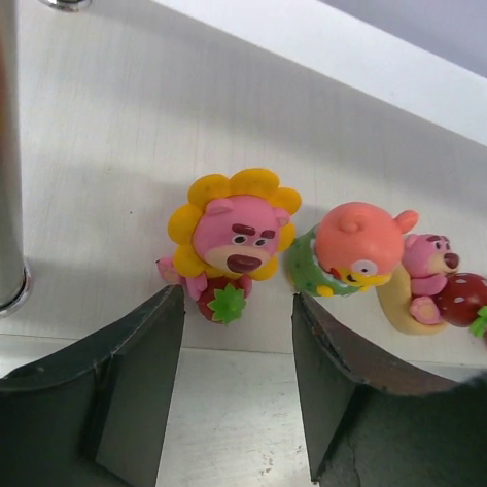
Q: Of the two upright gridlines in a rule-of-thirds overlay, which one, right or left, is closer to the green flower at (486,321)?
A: Right
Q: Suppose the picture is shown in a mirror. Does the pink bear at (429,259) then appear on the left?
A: Yes
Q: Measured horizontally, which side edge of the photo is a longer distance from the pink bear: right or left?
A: Left
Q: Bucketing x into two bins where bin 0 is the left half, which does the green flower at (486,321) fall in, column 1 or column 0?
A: Column 1
